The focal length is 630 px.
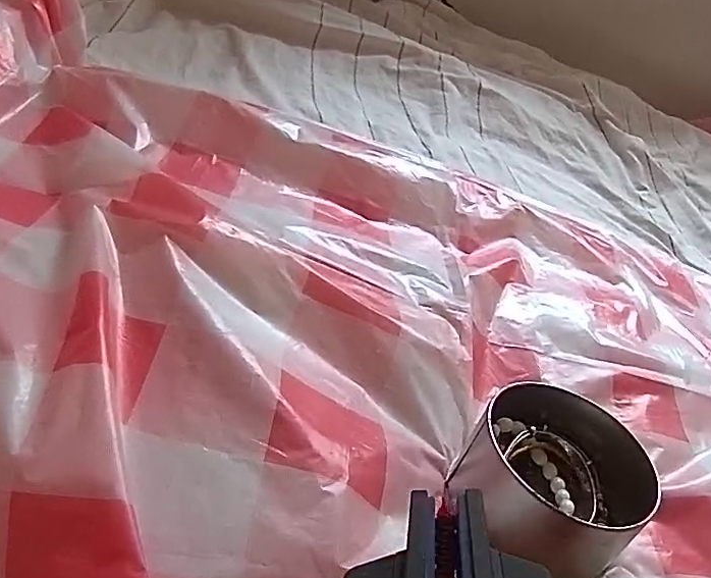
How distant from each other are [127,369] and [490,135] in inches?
23.11

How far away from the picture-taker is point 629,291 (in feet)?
1.698

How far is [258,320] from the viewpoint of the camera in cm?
30.0

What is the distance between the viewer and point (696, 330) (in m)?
0.513

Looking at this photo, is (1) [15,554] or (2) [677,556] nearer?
(1) [15,554]

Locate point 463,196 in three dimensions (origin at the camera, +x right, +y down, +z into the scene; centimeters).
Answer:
(8.7, -7.7, 50.6)

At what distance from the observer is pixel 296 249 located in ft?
1.211

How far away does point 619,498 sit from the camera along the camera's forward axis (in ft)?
0.961

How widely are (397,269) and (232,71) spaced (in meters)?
0.340

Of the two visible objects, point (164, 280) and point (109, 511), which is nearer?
point (109, 511)

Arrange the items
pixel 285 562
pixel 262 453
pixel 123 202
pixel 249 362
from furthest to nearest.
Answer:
1. pixel 123 202
2. pixel 249 362
3. pixel 262 453
4. pixel 285 562

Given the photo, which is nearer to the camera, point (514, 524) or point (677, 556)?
point (514, 524)

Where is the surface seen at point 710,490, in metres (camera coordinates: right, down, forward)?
(0.216, 0.121, 0.325)

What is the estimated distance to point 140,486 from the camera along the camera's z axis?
21.5cm

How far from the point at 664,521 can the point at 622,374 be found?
119 millimetres

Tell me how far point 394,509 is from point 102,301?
15.3 centimetres

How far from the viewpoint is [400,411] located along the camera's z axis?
0.308 m

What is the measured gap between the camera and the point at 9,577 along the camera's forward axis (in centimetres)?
16.7

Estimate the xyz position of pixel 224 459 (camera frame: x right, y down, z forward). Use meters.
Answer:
(-0.052, 0.065, 0.235)

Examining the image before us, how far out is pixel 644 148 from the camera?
838 mm

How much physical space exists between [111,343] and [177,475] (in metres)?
0.062

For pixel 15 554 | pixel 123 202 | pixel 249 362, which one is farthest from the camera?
pixel 123 202

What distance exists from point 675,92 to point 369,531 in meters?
1.249
